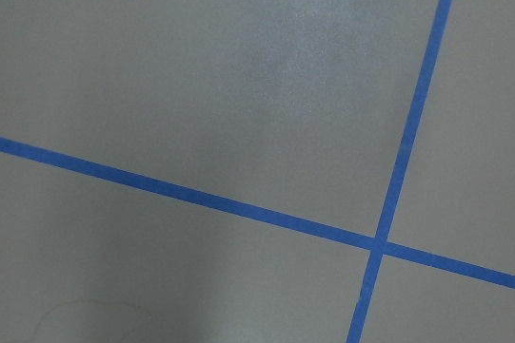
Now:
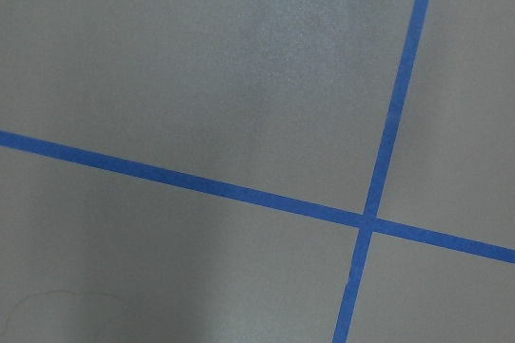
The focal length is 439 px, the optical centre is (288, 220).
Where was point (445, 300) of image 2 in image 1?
[449, 321]
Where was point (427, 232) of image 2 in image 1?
[434, 256]
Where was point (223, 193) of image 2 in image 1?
[245, 213]
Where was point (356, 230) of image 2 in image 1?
[368, 252]
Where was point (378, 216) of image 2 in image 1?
[388, 240]
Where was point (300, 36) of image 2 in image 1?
[322, 72]
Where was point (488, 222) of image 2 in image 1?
[490, 249]
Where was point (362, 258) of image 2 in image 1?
[372, 279]
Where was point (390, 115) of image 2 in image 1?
[402, 147]
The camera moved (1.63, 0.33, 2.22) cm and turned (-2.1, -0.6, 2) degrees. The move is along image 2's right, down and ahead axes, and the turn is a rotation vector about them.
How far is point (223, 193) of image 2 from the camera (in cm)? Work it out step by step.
Same point in image 1: (245, 213)
Lens distortion: small
With the camera's turn undone = (245, 213) rotated by (2.1, 0.6, -2) degrees = (249, 198)
Parallax in x = 249 - 223 = 26 px
Pixels from centre = 249 - 288 = -39 px
Depth = (focal length * move right - pixels from centre * move ahead) / parallax = (439 * 1.63 - (-39) * 2.22) / 26 = (715.57 - (-86.58)) / 26 = 802.15 / 26 = 30.9 cm
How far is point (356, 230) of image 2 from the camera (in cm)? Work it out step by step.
Same point in image 1: (368, 252)
Lens distortion: small
With the camera's turn undone = (368, 252) rotated by (2.1, 0.6, -2) degrees = (373, 233)
Parallax in x = 373 - 356 = 17 px
Pixels from centre = 373 - 288 = 85 px
Depth = (focal length * move right - pixels from centre * move ahead) / parallax = (439 * 1.63 - 85 * 2.22) / 17 = (715.57 - 188.7) / 17 = 526.87 / 17 = 31.0 cm
